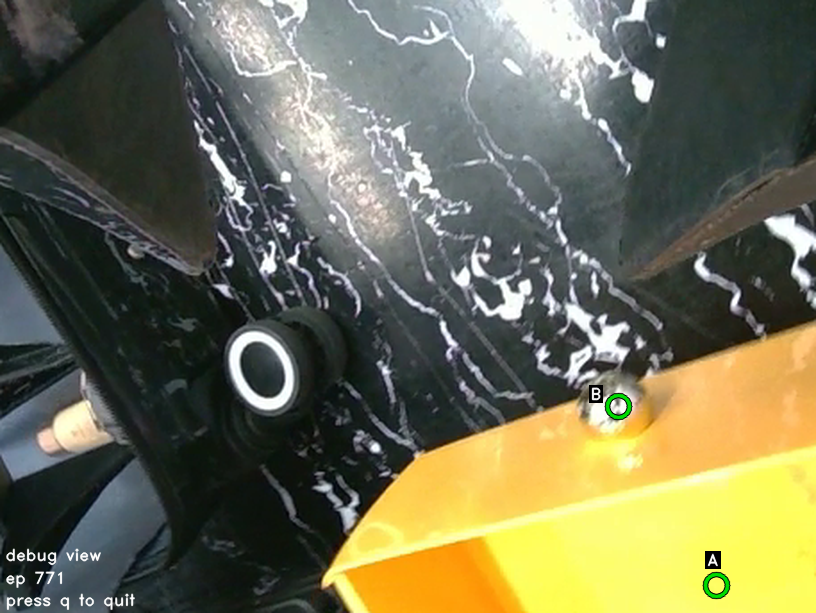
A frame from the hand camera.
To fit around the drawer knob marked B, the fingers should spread 0.021 metres.
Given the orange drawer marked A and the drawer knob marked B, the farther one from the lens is the orange drawer.
